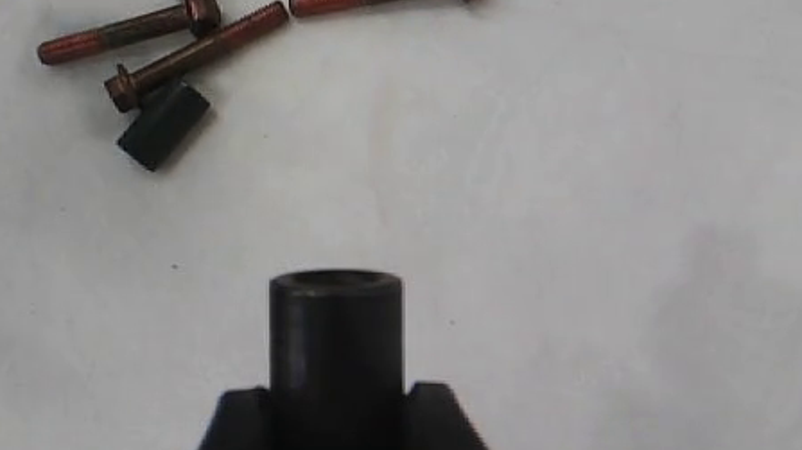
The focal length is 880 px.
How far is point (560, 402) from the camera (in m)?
0.274
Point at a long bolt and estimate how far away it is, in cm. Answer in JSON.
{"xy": [128, 90], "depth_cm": 31.3}
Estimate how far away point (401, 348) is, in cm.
11.4
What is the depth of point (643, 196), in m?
0.284
